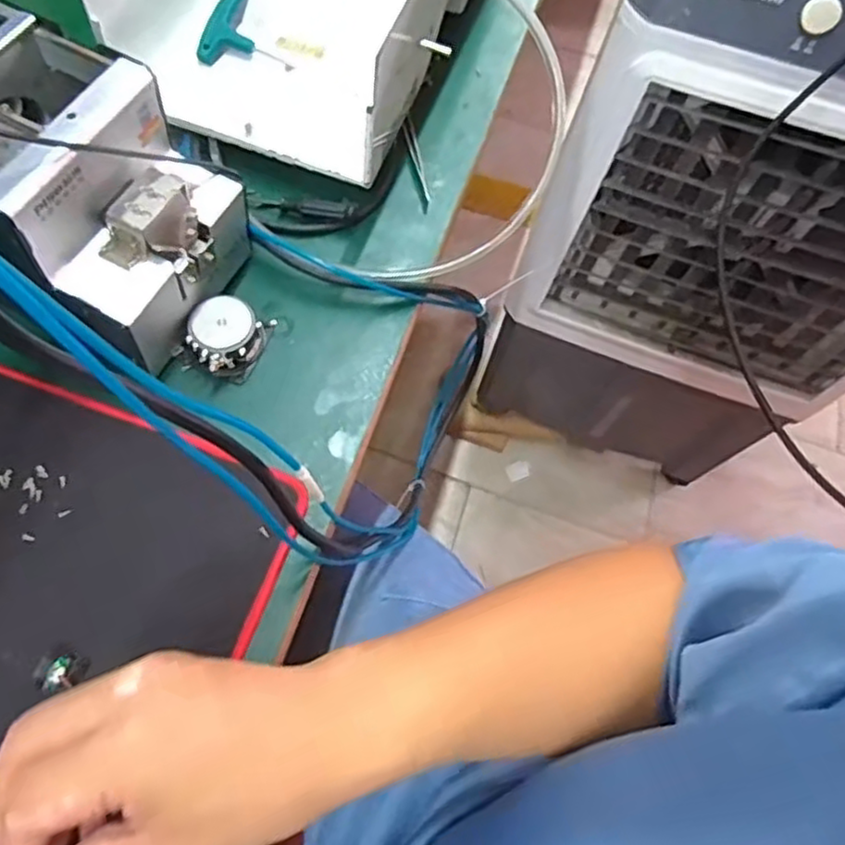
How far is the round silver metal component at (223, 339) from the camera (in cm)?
48.4
